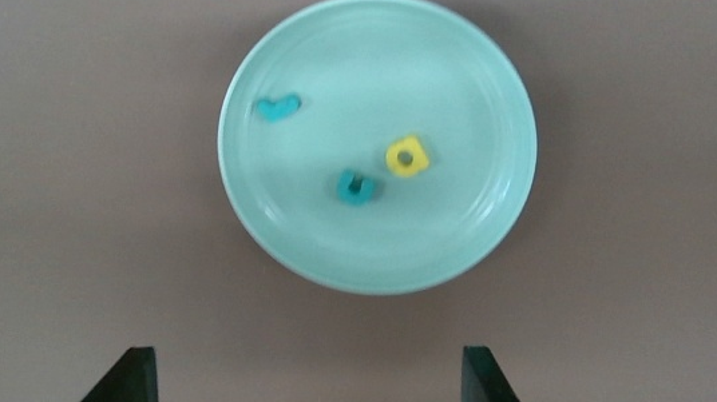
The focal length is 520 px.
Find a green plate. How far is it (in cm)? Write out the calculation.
Location: (447, 62)
Endpoints: (218, 144), (537, 144)
Span in the image = 537 - 218 = 319 px
Real span: about 19.5 cm
Distance from the camera = focal length * real span / span in the image = 520 * 19.5 / 319 = 31.8 cm
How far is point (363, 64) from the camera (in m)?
0.322
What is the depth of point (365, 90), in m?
0.328
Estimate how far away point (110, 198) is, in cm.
37.8
